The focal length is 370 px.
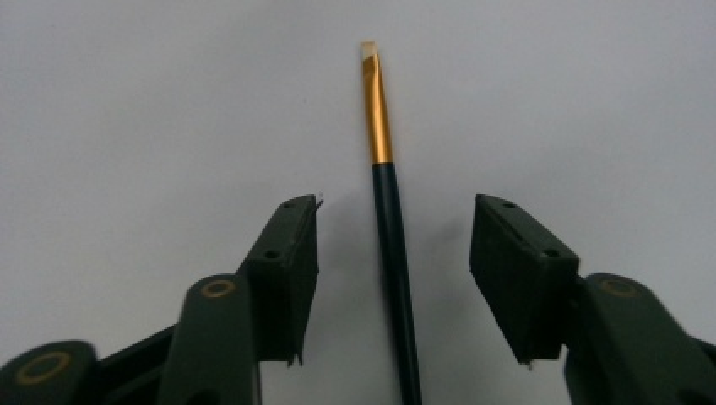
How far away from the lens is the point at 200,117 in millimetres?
125

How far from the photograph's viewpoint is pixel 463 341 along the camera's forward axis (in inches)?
4.74

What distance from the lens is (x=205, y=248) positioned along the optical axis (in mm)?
124

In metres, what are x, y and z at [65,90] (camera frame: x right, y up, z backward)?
(-0.102, 0.039, -0.127)

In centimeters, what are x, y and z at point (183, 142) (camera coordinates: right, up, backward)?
(-6.0, 2.1, -12.5)

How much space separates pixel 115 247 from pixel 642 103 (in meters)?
0.18

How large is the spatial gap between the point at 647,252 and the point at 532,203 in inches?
1.60

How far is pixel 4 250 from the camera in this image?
0.13 m

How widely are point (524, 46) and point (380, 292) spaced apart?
0.10 m

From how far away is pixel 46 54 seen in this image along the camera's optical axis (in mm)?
127

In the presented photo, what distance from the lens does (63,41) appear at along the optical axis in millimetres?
127

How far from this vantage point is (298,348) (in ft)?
0.25

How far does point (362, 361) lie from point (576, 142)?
0.10 metres

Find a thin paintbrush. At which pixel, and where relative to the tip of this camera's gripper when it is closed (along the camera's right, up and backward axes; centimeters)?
[392, 253], offset (0.2, -0.9, -0.5)

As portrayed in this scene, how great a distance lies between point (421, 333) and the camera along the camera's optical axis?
0.12 m
